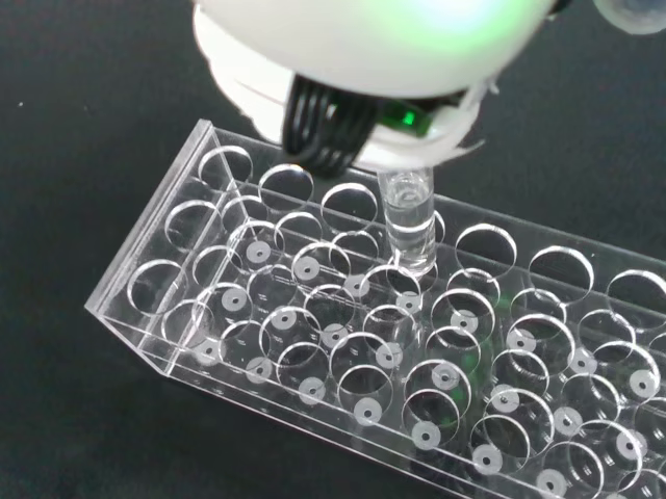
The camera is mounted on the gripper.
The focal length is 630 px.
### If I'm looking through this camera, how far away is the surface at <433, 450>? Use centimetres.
The camera is 24.4 cm from the surface at <433, 450>.

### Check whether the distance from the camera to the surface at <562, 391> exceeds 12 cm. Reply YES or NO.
YES

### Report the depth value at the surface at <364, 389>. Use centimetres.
Approximately 25.6 cm.

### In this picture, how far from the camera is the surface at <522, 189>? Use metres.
0.296 m from the camera.

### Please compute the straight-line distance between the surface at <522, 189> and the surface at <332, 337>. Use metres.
Somewhere around 0.114 m.

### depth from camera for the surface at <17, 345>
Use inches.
It's about 10.9 in away.

